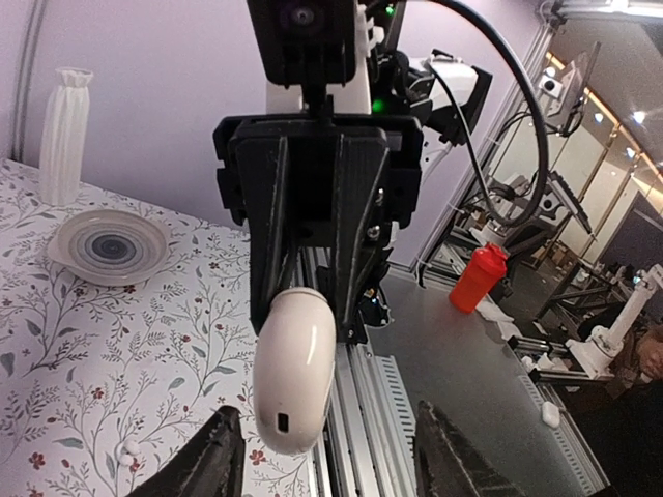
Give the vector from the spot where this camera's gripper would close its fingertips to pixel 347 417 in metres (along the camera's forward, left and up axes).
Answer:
(0.324, -0.025, -0.173)

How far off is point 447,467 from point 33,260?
1.832 ft

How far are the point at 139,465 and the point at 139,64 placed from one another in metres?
0.660

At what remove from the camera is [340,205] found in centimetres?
12.6

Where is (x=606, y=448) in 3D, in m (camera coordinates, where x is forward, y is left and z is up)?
(0.518, -0.615, -0.454)

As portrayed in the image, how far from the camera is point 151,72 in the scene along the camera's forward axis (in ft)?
1.872

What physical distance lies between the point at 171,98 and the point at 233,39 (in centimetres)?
16.6

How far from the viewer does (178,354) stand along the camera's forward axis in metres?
0.396

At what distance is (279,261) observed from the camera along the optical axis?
0.120 m

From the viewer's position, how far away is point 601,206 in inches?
147.52

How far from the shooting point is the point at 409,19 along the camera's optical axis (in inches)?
22.86

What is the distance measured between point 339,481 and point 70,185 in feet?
2.062

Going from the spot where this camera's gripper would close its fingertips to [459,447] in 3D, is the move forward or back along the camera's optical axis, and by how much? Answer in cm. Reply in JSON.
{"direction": "back", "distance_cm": 2.6}

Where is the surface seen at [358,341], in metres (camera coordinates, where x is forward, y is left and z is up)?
(0.561, -0.051, -0.160)

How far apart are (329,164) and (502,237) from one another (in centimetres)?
137.5

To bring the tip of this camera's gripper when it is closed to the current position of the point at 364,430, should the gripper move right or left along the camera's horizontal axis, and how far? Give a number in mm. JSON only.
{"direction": "right", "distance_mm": 46}

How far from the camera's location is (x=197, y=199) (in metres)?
0.712

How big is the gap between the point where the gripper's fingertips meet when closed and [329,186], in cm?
10.0

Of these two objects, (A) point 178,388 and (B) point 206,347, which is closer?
(A) point 178,388

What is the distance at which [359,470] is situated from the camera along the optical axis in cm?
35.2

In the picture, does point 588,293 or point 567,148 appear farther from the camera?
point 567,148

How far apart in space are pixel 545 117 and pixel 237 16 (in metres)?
0.690

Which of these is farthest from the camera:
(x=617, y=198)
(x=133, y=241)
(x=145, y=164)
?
(x=617, y=198)

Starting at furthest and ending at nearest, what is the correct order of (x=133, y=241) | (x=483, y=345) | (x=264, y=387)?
(x=483, y=345), (x=133, y=241), (x=264, y=387)

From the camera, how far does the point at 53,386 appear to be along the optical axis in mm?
273

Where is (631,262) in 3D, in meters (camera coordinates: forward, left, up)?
(2.445, -2.821, -0.179)

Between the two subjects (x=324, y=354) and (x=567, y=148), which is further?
(x=567, y=148)
